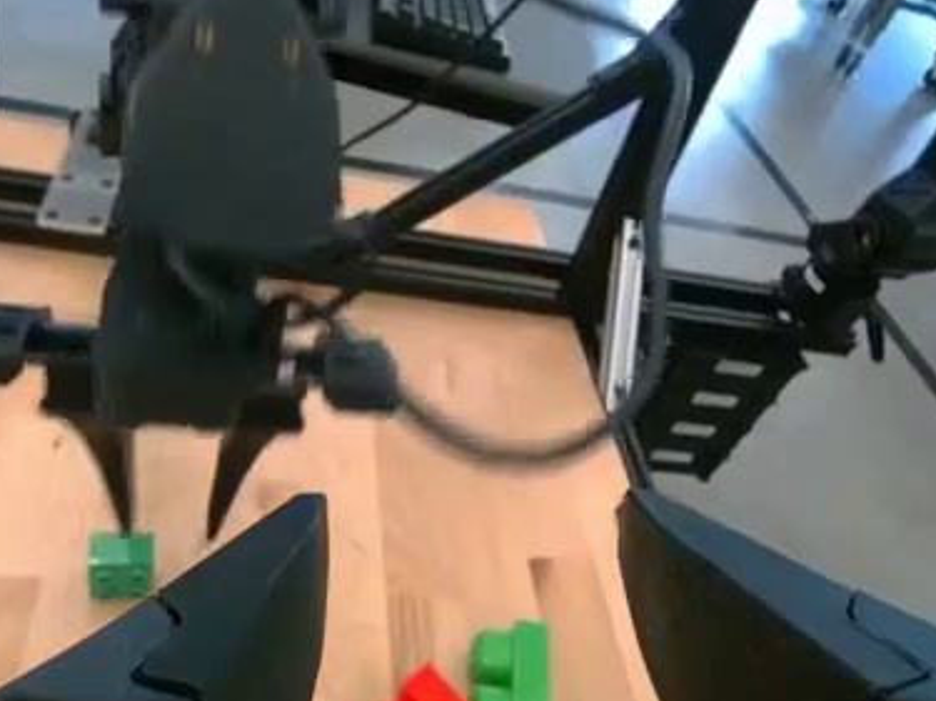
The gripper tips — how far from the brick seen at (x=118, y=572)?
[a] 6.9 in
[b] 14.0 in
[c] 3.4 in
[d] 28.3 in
b

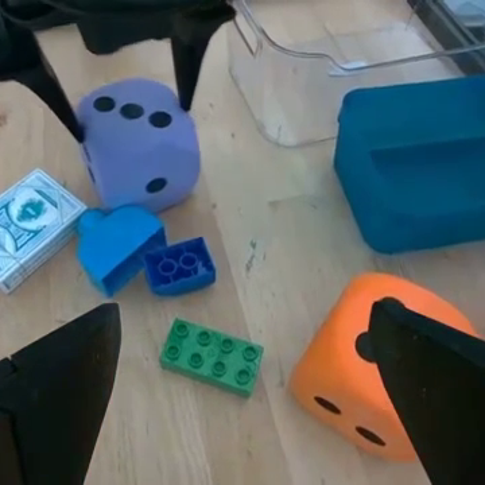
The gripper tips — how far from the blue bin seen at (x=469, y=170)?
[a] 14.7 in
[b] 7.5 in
a

